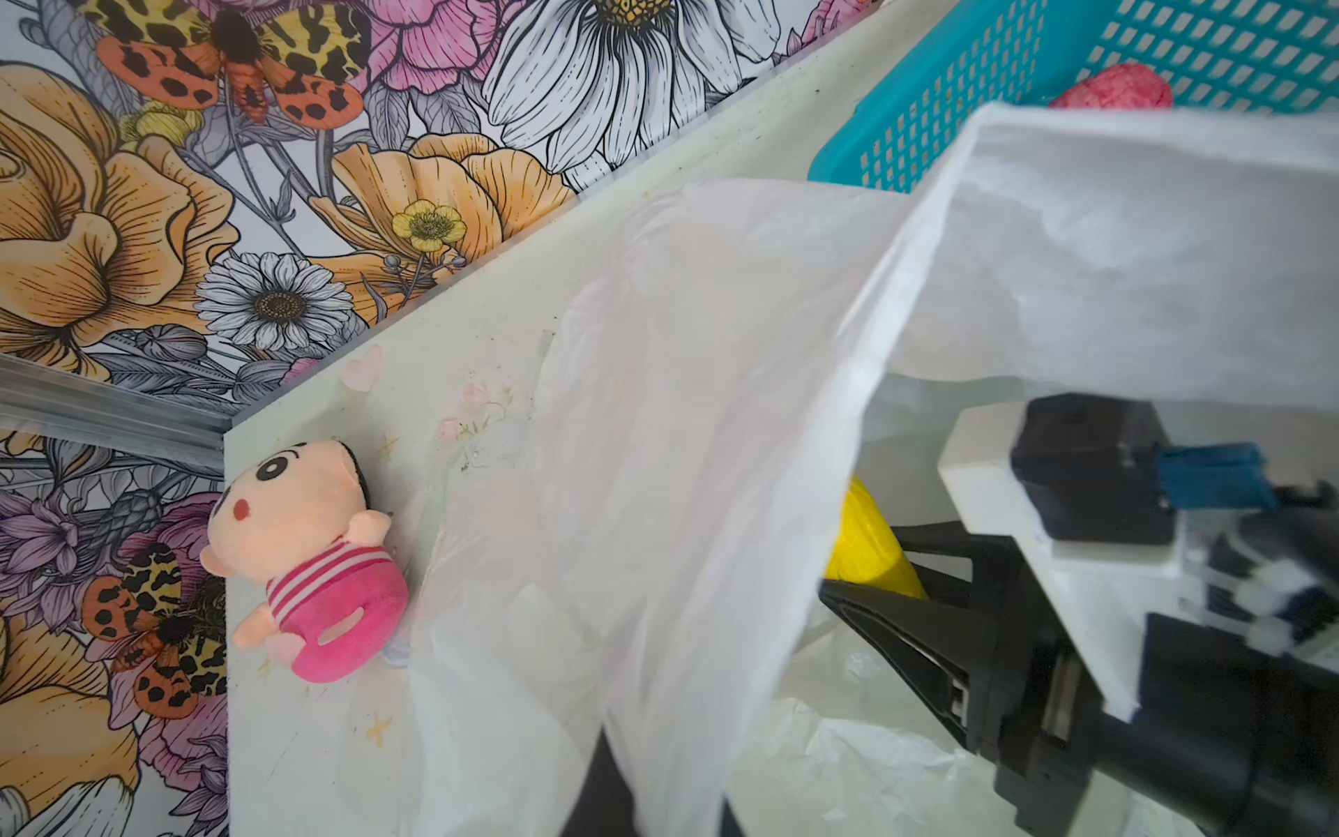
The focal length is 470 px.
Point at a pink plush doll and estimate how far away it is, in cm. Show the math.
Pixel: (295, 527)
Edge pixels: (264, 461), (348, 673)
Apparent size = √((348 - 264)² + (673 - 461)²) = 228 px
Real size ≈ 16.4 cm
Distance = focal length × real size / apparent size = 470 × 16.4 / 228 = 33.8 cm
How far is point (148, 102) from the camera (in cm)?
30.9
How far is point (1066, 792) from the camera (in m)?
0.139
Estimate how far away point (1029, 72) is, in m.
0.341
